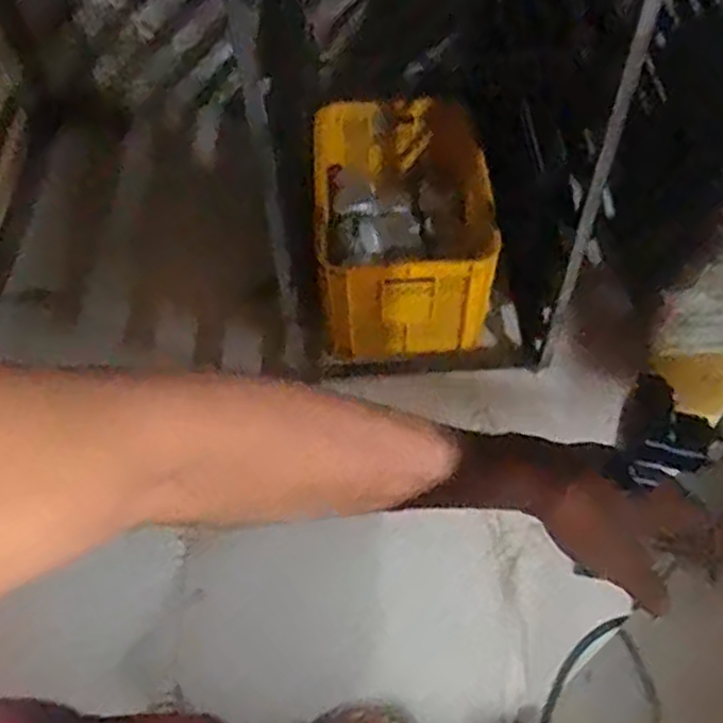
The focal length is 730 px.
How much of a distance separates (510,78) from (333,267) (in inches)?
20.76

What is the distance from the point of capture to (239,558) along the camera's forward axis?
132.8 cm

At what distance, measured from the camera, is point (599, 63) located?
1.39m

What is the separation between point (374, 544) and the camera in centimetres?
135.0

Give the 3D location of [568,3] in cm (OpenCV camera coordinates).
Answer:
(38.7, -67.0, 136.0)

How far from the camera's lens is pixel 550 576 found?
1.24m

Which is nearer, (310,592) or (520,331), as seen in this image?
(310,592)

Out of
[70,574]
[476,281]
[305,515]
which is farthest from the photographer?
[476,281]

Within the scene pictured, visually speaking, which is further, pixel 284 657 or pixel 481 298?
pixel 481 298

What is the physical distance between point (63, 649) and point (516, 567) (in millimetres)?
787

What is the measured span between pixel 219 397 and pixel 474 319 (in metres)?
1.21

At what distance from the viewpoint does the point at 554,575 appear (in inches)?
48.72

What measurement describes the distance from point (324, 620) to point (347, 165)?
96.7cm

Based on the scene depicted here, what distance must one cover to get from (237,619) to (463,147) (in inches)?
40.88

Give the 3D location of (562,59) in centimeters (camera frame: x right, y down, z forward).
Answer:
(38.9, -58.4, 140.2)

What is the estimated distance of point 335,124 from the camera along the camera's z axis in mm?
1591

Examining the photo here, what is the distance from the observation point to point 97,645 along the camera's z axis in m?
1.24

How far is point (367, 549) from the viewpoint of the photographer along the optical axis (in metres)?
1.35

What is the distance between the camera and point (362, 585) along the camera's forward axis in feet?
4.35

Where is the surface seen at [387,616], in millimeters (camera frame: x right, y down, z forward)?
(46, 453, 1292)

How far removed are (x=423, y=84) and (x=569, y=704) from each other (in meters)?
1.20

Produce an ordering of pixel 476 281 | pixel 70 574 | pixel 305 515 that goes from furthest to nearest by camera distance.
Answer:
pixel 476 281
pixel 70 574
pixel 305 515
